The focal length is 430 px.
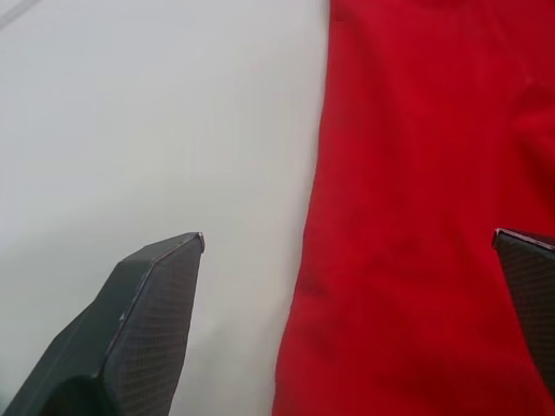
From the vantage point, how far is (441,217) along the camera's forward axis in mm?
144

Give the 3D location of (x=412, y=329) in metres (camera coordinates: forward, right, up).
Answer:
(0.119, 0.039, -0.035)

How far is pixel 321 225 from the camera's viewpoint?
0.462 feet

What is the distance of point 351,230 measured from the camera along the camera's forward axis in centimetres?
14.0

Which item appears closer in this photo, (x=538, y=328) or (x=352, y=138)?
(x=538, y=328)

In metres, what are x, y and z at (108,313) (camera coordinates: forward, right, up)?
(0.064, -0.025, -0.016)

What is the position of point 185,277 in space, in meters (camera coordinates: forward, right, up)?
(0.088, -0.019, -0.014)

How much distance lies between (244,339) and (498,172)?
112 mm

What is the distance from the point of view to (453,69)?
191mm

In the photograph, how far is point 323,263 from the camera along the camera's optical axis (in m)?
0.132

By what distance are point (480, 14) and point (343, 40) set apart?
7.8 cm

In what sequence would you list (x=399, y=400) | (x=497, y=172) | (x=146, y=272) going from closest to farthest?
(x=146, y=272)
(x=399, y=400)
(x=497, y=172)

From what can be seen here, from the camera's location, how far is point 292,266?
12.8 centimetres

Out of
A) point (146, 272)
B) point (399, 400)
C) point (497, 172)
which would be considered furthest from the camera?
point (497, 172)

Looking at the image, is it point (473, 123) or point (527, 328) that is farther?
point (473, 123)

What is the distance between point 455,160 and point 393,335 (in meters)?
0.079

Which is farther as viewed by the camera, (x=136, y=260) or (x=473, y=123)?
(x=473, y=123)

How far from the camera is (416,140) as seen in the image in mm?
161

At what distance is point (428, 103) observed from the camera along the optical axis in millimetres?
179

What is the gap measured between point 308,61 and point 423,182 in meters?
0.085

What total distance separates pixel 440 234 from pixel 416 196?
0.62 inches

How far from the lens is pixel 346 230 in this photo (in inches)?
5.50

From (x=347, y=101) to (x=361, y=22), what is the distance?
0.170 ft
